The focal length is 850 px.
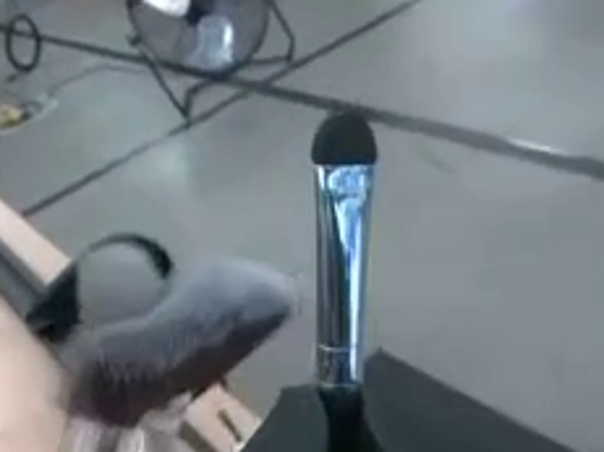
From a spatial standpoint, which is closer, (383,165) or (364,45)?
(383,165)

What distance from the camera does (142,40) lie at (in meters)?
3.323

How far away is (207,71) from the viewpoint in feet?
11.113

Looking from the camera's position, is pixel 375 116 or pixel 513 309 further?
pixel 375 116

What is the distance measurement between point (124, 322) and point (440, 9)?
131.55 inches

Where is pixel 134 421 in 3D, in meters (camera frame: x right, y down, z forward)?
(-0.038, 0.044, 0.188)

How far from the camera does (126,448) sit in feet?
0.676

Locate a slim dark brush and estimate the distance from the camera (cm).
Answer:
(341, 270), 9.9 cm

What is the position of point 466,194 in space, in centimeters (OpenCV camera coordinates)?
(40.3, -7.5, 212.6)

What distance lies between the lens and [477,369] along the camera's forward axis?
1.577m

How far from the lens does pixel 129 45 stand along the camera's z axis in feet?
13.520

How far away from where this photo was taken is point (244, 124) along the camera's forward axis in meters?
2.943

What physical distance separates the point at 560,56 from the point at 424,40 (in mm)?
595

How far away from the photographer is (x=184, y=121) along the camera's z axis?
3.136 metres

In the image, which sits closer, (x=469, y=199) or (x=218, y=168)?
(x=469, y=199)

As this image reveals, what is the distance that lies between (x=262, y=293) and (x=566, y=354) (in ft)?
4.773

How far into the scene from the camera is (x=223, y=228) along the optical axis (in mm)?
2328

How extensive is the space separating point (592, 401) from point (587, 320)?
21.8 cm
